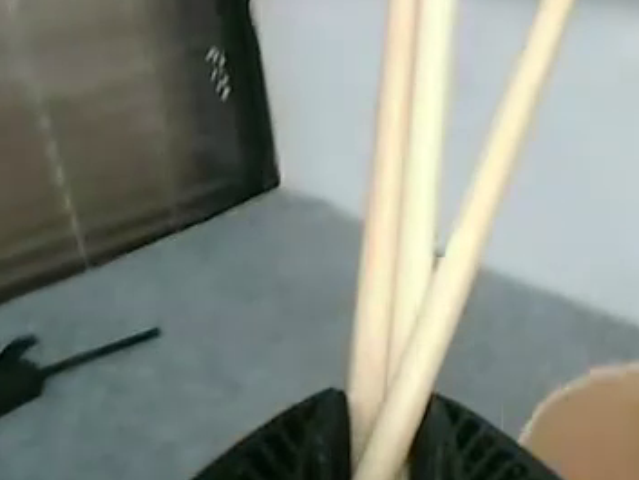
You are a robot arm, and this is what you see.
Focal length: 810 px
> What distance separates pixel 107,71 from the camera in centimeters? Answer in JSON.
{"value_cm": 69.7}
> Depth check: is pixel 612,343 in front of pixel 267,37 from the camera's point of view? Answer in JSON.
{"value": true}
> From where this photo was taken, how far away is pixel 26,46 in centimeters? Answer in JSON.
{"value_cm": 65.5}
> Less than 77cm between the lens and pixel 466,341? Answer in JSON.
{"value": true}
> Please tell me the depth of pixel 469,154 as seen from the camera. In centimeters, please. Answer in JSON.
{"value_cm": 57.8}
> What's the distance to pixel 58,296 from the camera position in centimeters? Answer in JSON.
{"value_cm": 62.6}
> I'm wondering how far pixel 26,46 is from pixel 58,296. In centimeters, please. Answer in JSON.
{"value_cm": 19.0}
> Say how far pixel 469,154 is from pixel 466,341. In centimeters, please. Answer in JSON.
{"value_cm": 14.3}
